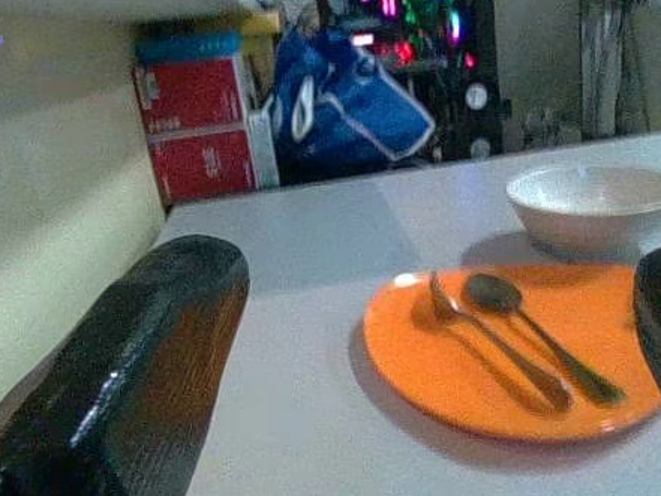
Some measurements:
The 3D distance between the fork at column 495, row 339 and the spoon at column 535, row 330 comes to 29 millimetres.
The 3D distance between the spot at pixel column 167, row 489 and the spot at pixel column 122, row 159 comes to 767 millimetres.
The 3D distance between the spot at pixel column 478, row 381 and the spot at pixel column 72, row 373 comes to 348 millimetres.
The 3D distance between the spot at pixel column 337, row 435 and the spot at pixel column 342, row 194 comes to 496 millimetres.
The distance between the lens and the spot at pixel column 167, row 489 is 77 millimetres.
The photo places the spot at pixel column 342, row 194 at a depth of 834 millimetres.
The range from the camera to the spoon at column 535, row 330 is 417 millimetres.
